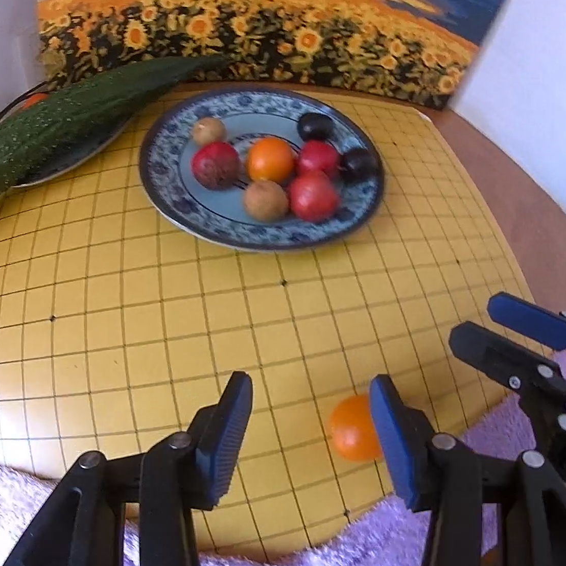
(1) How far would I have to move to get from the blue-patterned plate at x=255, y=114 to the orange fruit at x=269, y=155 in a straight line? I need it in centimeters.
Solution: About 8.8cm.
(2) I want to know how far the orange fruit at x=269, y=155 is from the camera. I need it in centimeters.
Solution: About 17.9cm.
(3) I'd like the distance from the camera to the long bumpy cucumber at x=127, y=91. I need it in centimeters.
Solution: About 16.0cm.
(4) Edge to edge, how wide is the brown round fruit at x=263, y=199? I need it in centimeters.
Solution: About 2.7cm.
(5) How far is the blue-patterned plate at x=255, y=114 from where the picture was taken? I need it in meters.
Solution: About 0.229m.
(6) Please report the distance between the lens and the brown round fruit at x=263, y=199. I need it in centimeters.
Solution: About 17.1cm.
